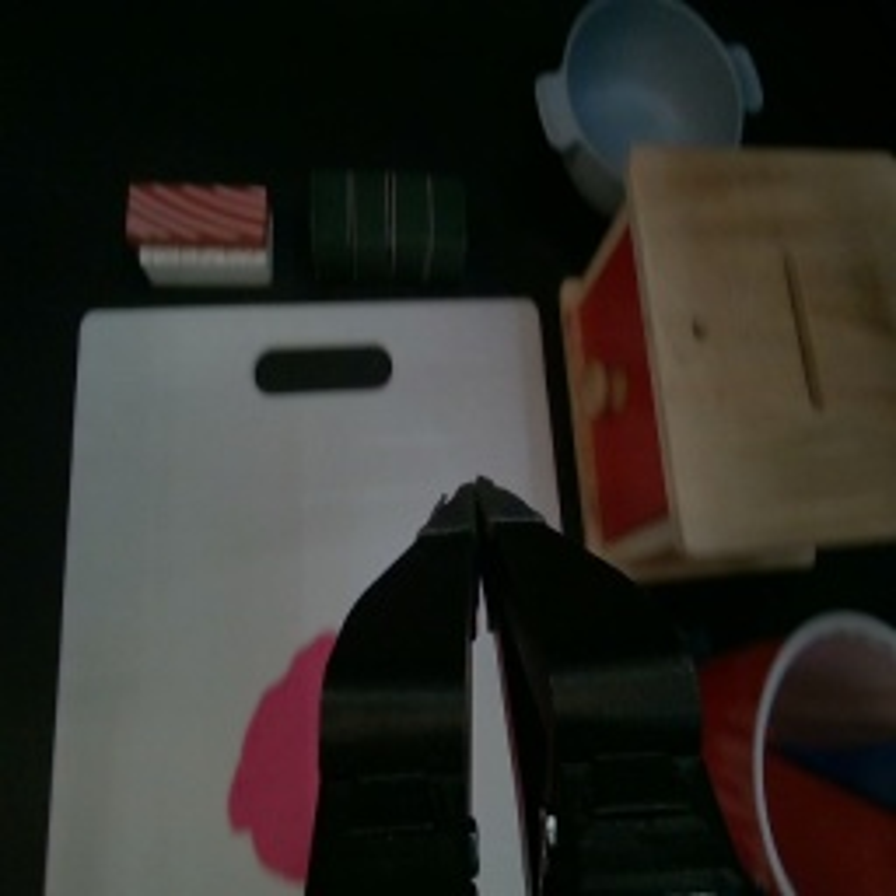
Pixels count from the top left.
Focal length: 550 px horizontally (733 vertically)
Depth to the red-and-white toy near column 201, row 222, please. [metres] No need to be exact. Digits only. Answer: 0.33
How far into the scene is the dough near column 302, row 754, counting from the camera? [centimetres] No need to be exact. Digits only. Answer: 30
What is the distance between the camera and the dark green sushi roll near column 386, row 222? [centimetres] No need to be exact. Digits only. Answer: 35
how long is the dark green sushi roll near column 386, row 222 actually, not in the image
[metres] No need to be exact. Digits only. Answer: 0.10
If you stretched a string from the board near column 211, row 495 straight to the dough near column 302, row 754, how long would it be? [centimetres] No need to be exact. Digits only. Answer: 12
